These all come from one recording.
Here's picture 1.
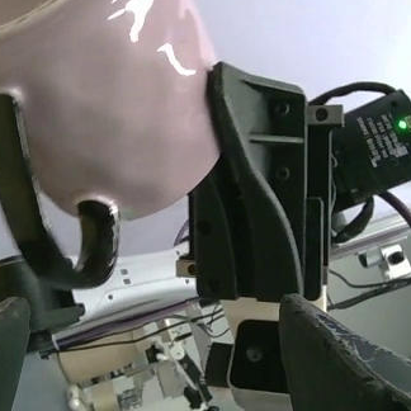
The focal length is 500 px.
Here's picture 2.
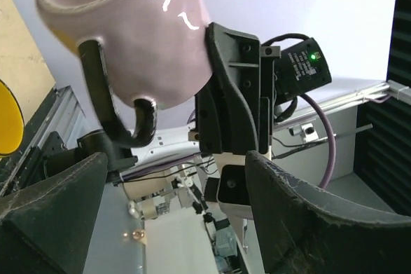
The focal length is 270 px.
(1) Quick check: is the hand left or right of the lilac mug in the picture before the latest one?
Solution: right
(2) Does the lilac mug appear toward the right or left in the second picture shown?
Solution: left
